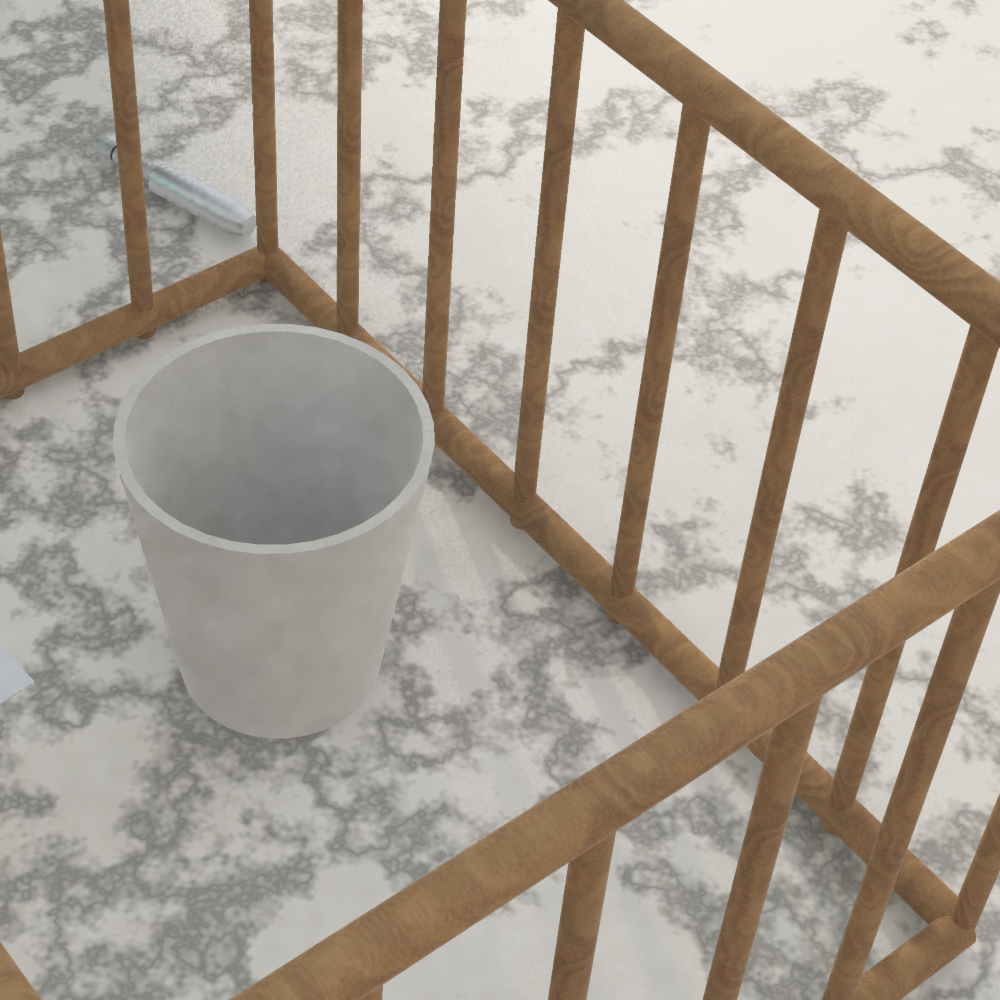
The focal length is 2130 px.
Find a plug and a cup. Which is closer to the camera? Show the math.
Plug: pixel (190, 193), depth ~ 74.4 cm
Cup: pixel (275, 477), depth ~ 61.1 cm
Depths: 61.1 < 74.4
Closer to the camera: cup
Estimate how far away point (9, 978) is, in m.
0.327
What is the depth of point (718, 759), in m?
0.368
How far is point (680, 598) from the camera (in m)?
0.647
